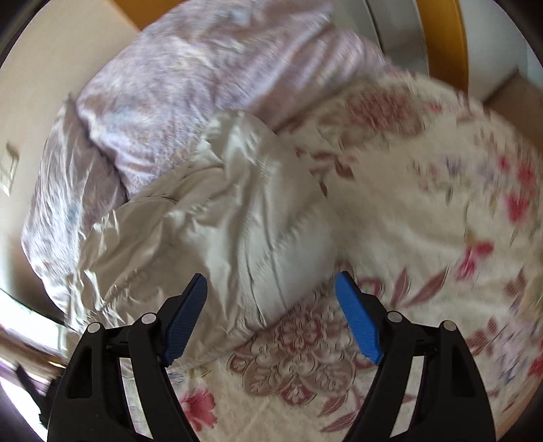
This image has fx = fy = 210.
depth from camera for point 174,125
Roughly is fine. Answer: It's roughly 28 cm from the lens.
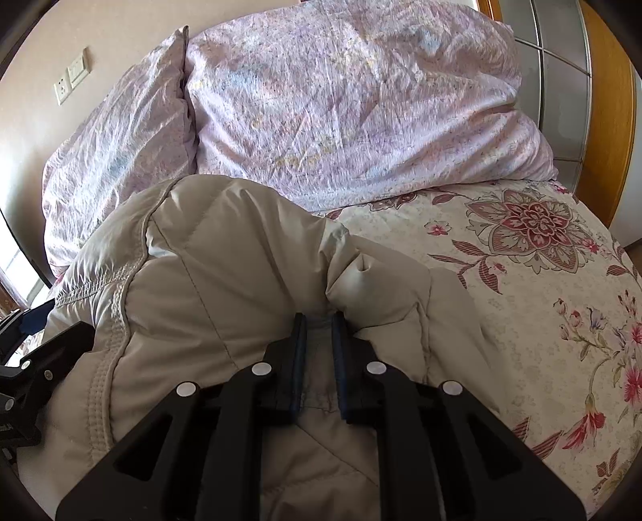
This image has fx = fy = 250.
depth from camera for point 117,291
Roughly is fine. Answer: It's roughly 8 cm from the lens.
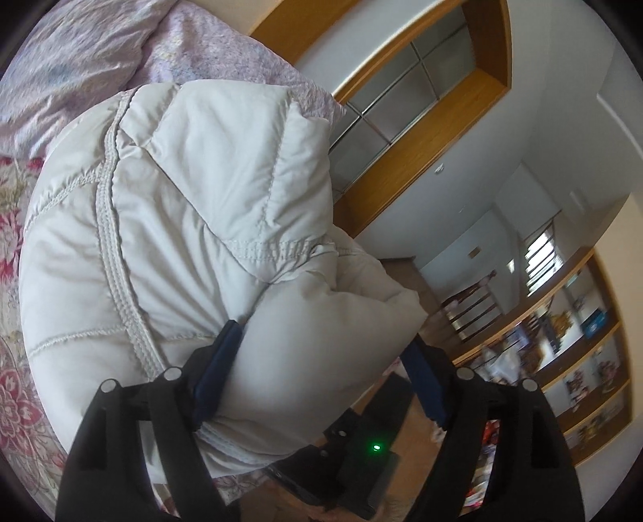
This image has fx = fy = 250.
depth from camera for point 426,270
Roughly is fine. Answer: It's roughly 406 cm from the lens.
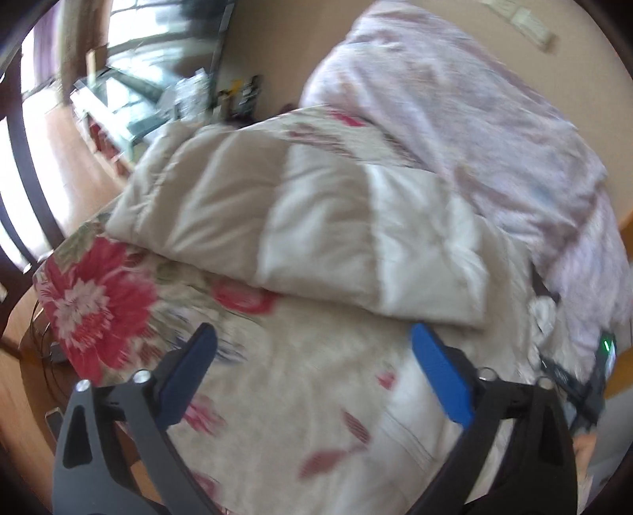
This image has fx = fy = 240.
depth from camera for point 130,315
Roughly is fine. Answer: It's roughly 12 cm from the lens.
